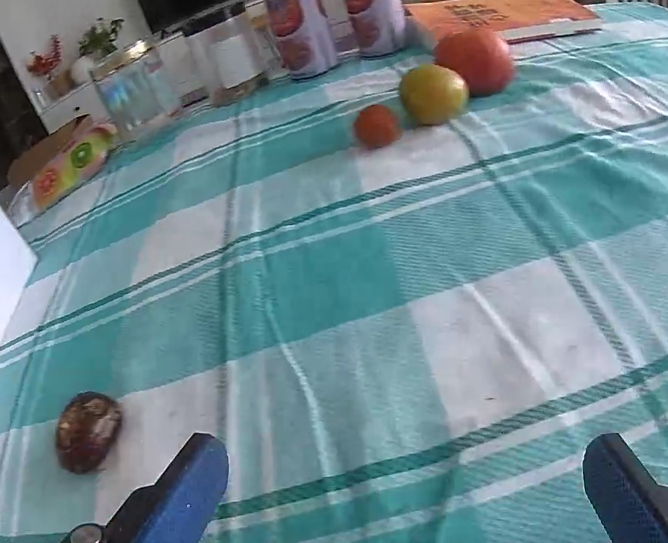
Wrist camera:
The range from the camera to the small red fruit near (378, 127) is 32.4 cm.
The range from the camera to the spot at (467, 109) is 34.4 cm.
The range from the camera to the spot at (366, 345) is 20.6 cm.
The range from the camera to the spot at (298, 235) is 28.4 cm.
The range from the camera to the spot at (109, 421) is 20.9 cm.
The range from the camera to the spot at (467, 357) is 18.5 cm.
